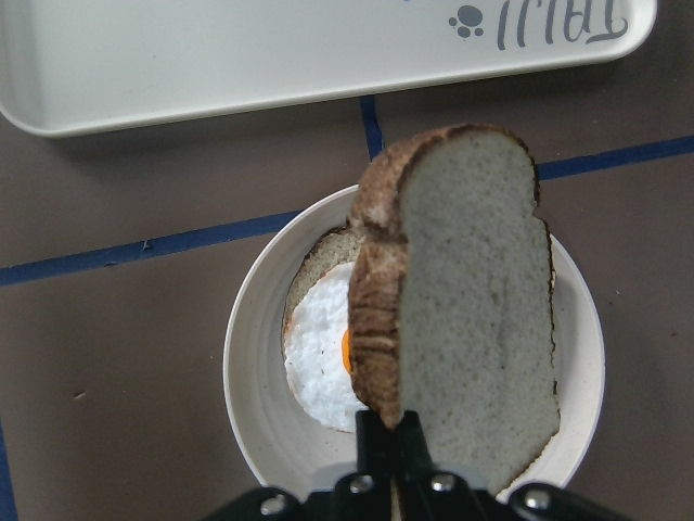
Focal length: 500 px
Input: How much distance separates the camera from the bread at (467, 335)?
Output: about 6.2 inches
Input: Out of the fried egg at (320, 357) and the point at (523, 170), which is closer in?
Output: the point at (523, 170)
Input: Give me the range from the camera to the plate at (244, 368).
Output: about 10.4 inches
Input: How far away from the viewer does the point at (326, 284) sit?
Output: about 10.4 inches
Input: Check whether the distance from the camera to the point at (560, 122) exceeds 5 inches. Answer yes or no.
Output: yes
Input: For this image, is the point at (25, 316) less than 4.8 inches away from the camera? Answer yes or no.
Output: no
